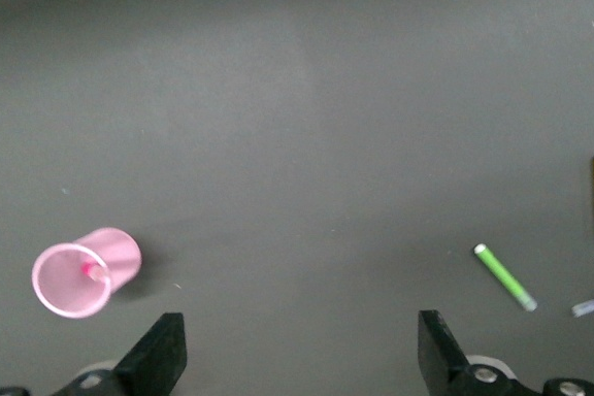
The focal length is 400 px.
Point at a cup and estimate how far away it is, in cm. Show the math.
Position in the image: (75, 276)
Edge pixels: (76, 240), (101, 308)
Size in pixels = √((101 - 76)² + (308 - 240)²) = 72 px
Real size ≈ 8.7 cm
Distance = focal length × real size / size in pixels = 400 × 8.7 / 72 = 48.3 cm
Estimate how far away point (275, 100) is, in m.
0.547
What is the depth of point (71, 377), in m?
0.590
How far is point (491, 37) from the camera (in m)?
0.549
